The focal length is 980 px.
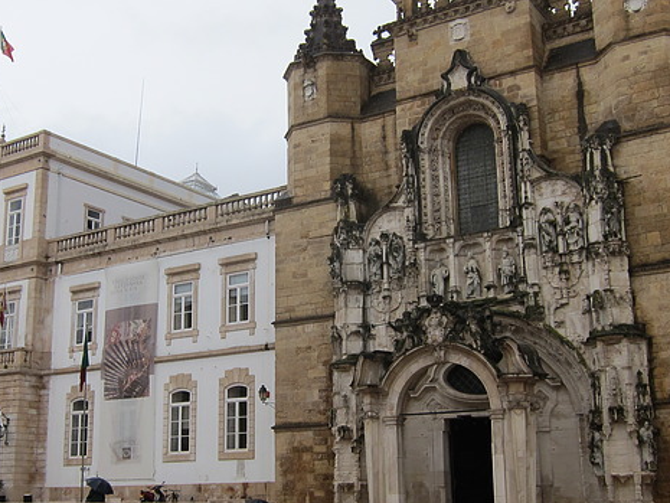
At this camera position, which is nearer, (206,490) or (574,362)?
(574,362)

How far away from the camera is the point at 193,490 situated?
1164 inches

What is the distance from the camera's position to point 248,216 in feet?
101

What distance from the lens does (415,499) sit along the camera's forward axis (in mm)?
23844

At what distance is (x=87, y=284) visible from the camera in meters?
33.8

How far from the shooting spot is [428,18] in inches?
1075

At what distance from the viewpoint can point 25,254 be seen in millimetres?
35235

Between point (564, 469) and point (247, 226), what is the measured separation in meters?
12.6

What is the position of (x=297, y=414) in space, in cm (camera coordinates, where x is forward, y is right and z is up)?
(2632, -101, -440)

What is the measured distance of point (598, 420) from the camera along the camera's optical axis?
2218 centimetres

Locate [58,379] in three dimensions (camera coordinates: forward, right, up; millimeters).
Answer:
(33576, -9602, -4450)

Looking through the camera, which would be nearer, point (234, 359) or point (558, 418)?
point (558, 418)

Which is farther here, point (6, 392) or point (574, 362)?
point (6, 392)

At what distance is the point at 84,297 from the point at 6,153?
7373mm

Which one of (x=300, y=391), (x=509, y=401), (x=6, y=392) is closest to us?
(x=509, y=401)

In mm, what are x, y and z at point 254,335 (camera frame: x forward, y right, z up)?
(29639, -2454, -2541)

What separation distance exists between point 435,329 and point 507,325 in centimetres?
187

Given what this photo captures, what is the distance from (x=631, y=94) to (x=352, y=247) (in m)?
7.93

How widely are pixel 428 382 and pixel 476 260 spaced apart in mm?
3428

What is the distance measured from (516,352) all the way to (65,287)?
60.1 ft

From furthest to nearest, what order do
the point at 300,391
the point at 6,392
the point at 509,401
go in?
the point at 6,392, the point at 300,391, the point at 509,401

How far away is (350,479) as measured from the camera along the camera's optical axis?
2447 centimetres

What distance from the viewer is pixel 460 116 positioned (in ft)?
85.6
